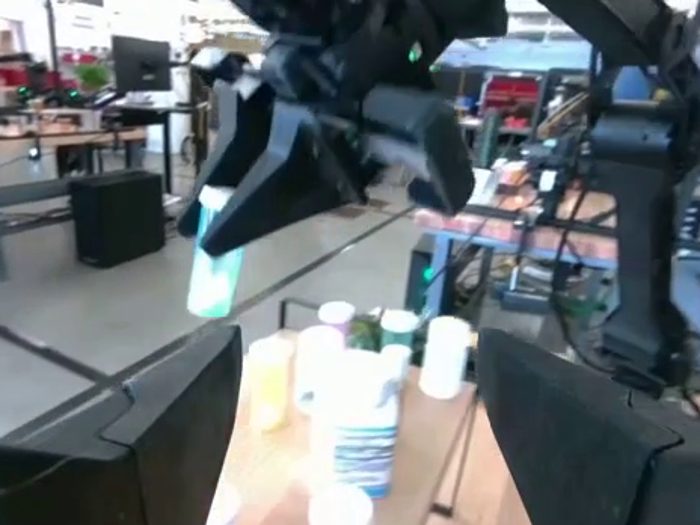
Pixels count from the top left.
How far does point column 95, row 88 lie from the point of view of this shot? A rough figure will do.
4.0 m
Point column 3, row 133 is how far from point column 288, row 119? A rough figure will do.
3.2 m
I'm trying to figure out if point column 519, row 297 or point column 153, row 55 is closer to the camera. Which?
Point column 519, row 297
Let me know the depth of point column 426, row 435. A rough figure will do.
0.4 m
